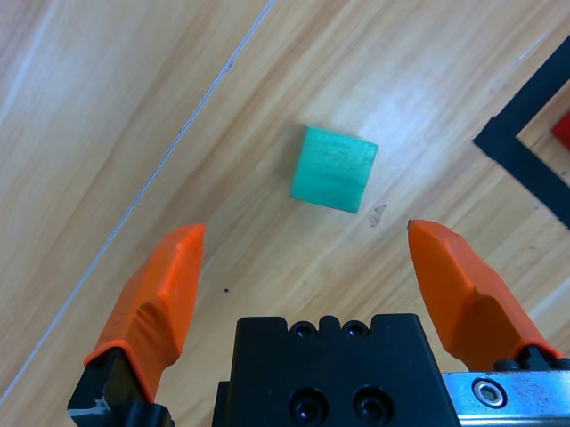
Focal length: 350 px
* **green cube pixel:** [334, 168]
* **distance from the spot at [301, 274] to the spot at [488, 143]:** 15.5 cm.
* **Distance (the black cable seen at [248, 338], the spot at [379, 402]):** Not found.
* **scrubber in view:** 0.
